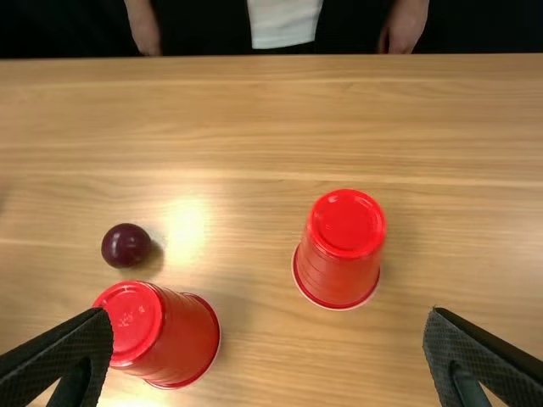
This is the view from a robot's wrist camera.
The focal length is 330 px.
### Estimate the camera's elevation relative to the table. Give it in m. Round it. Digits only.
0.36

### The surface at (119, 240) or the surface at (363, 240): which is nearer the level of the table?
surface at (119, 240)

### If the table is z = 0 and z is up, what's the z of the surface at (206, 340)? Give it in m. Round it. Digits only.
0.03

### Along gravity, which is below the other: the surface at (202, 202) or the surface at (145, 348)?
surface at (202, 202)

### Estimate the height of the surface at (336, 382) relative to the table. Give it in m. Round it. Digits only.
0.00

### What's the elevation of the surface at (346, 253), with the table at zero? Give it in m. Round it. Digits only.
0.11

